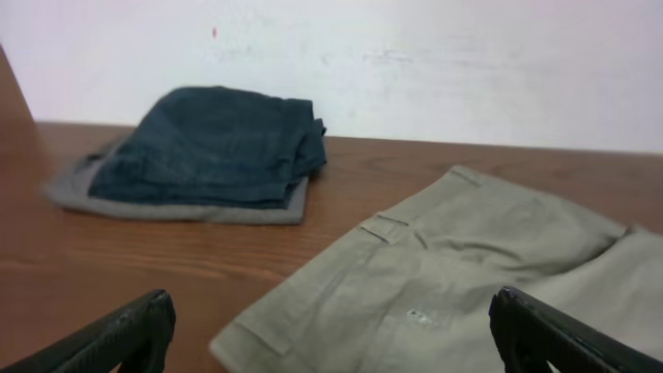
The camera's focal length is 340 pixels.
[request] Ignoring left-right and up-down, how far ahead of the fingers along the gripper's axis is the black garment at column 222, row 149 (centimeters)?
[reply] 35.0
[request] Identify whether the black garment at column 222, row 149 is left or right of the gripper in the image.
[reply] left
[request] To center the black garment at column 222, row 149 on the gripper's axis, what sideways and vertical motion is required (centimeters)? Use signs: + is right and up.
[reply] (-14.8, -7.9)
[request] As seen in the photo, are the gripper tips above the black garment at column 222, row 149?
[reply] no
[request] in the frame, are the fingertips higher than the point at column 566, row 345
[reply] yes
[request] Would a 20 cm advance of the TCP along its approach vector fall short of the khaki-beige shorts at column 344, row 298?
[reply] no
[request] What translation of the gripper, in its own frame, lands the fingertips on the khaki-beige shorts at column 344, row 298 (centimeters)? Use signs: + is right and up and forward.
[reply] (+1.0, -14.3, +14.8)
